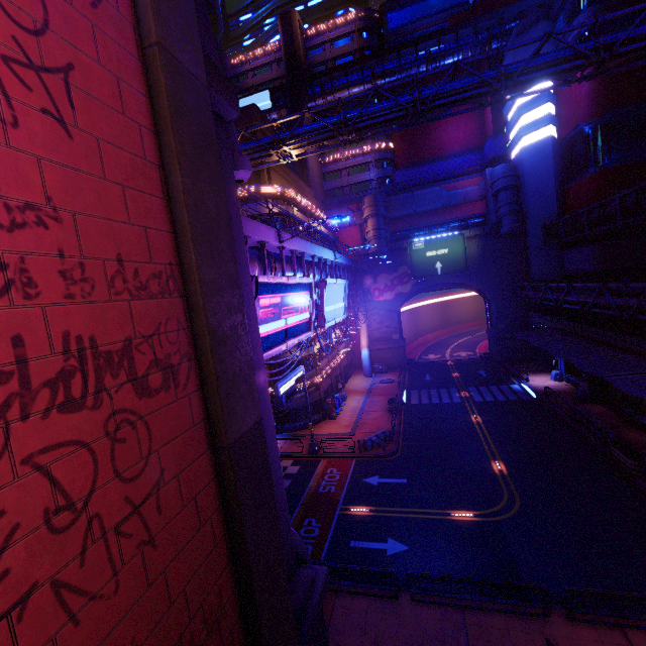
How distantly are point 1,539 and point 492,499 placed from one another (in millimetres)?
21547

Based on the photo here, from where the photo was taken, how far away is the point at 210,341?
5121 millimetres

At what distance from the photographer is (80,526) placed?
10.7ft

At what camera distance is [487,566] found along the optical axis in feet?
46.6

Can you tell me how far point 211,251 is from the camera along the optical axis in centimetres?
542

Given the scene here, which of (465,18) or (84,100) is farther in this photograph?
(465,18)

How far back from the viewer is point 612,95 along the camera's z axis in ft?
102

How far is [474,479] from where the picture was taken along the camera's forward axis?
2030cm

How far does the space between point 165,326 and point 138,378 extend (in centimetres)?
84

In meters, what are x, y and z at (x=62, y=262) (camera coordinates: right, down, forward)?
(-2.73, -0.63, 3.38)

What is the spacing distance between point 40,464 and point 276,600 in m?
5.34

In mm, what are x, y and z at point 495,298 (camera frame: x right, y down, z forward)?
(23694, -3405, 44469)

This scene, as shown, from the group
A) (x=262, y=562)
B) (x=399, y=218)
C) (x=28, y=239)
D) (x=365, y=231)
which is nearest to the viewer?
(x=28, y=239)

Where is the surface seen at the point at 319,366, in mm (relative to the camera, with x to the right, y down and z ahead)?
(-361, 4490, 33031)

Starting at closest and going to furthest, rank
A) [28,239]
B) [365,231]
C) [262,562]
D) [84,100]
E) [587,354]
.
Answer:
[28,239], [84,100], [262,562], [587,354], [365,231]

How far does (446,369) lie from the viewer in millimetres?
45469

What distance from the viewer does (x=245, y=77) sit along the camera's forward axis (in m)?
60.3

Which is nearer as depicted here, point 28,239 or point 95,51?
point 28,239

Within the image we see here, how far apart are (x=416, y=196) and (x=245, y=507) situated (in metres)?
49.0

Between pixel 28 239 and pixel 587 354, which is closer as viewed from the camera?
pixel 28 239

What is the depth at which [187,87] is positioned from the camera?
5297mm

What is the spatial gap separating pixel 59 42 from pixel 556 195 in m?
48.2

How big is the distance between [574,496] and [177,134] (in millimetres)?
23892
